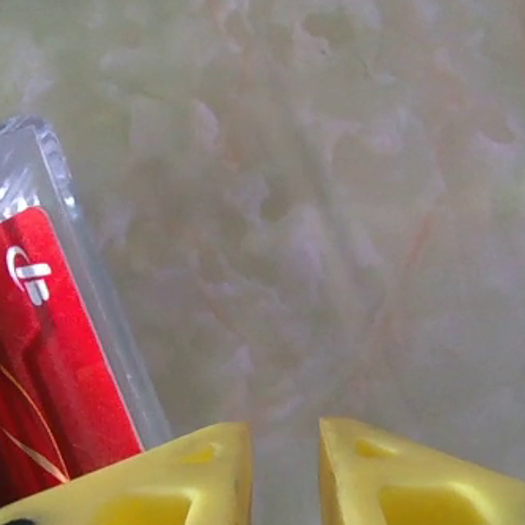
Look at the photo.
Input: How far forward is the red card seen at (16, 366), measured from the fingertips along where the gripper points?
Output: approx. 0.019 metres
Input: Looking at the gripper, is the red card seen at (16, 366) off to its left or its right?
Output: left
